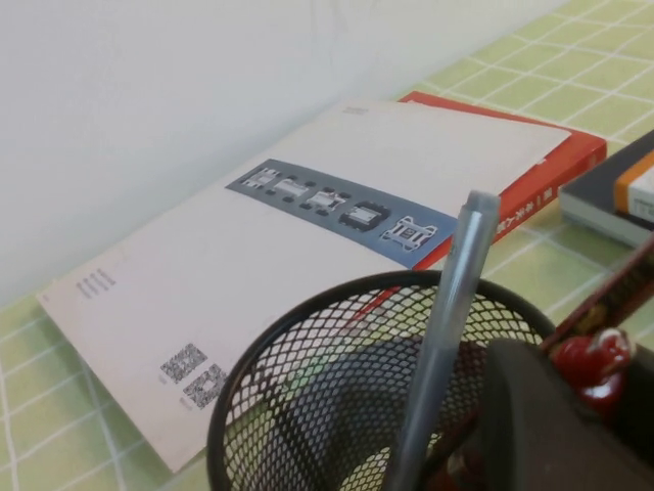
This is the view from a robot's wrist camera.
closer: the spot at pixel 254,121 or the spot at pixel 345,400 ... The spot at pixel 345,400.
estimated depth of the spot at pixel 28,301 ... 44.5 centimetres.
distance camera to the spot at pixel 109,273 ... 41.0 centimetres.
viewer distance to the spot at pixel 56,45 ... 40.8 centimetres.
